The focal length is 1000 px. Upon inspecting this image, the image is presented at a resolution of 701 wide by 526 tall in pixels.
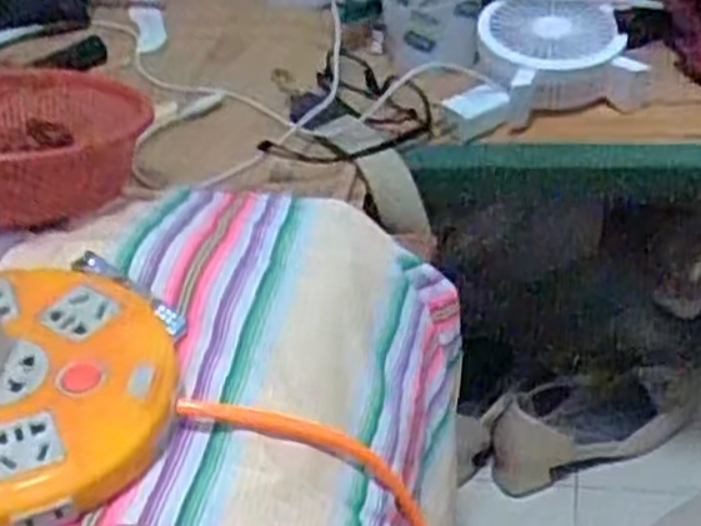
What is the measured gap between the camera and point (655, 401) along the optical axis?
3.499 feet

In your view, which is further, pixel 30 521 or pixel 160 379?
pixel 160 379

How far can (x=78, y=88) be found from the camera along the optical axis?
0.752 meters

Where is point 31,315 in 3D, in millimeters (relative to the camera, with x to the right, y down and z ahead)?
(-168, 28, 536)

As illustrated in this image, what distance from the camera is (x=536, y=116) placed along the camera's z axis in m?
0.838

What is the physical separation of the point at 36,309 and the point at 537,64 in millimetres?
470

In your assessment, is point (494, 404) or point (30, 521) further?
point (494, 404)

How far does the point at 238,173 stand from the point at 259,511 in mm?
358

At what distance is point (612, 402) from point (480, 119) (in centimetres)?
39.5

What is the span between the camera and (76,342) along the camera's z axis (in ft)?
1.708

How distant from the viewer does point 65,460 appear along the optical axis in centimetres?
46.1

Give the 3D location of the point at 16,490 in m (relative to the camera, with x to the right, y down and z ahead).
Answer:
(-0.149, 0.102, 0.448)

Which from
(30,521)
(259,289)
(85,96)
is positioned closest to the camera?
(30,521)

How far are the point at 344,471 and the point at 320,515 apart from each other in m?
0.036

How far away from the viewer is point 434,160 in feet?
2.709

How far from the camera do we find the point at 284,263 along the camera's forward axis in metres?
0.624

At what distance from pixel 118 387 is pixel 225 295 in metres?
0.104

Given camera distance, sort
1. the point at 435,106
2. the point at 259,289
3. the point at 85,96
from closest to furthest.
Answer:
1. the point at 259,289
2. the point at 85,96
3. the point at 435,106

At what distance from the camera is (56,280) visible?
562 millimetres

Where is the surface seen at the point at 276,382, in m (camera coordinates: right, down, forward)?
(-0.041, 0.067, 0.557)

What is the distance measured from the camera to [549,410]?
3.562 feet

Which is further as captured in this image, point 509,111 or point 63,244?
point 509,111
